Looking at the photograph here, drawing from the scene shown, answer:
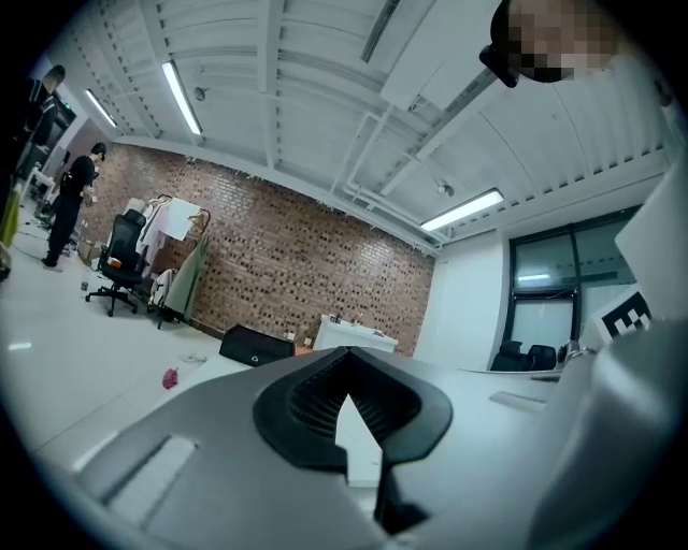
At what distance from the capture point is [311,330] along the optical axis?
2.161 metres

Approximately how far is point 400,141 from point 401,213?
1.051m

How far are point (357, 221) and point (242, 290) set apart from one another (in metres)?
2.005

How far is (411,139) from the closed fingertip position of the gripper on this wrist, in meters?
2.092

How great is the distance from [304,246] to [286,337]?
1309 millimetres

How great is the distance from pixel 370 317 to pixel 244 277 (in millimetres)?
1920

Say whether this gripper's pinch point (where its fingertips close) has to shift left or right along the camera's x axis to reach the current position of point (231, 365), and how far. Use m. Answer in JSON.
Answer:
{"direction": "left", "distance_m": 0.348}

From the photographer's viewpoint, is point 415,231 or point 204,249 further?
point 415,231

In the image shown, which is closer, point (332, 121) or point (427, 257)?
point (332, 121)

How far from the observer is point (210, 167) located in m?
1.921

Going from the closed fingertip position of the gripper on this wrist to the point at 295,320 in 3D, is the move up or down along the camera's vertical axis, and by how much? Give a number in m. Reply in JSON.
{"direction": "down", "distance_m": 0.633}

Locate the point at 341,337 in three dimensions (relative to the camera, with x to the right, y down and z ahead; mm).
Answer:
(-50, 800, 1842)

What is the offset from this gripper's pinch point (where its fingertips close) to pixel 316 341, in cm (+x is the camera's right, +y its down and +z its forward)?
(-40.2, 90.7, 197.6)

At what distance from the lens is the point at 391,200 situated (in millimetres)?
2474

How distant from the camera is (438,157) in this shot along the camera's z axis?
4.837ft

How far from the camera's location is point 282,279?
2129 mm

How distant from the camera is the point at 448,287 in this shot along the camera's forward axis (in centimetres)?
247.2

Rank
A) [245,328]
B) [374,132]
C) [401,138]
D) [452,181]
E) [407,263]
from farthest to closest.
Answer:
[407,263] > [452,181] > [401,138] > [374,132] > [245,328]

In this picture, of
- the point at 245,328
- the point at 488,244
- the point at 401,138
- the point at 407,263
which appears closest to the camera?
the point at 245,328

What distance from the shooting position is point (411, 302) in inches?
106.96

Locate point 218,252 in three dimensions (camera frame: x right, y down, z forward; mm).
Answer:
(-1753, -247, 1902)

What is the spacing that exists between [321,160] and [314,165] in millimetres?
197

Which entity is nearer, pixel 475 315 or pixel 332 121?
pixel 332 121

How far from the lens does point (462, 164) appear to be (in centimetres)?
141.7

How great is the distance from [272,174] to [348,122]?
143.1cm

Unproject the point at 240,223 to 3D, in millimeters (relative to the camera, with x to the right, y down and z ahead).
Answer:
(-1502, -671, 2030)

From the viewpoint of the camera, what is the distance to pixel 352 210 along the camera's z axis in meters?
2.478
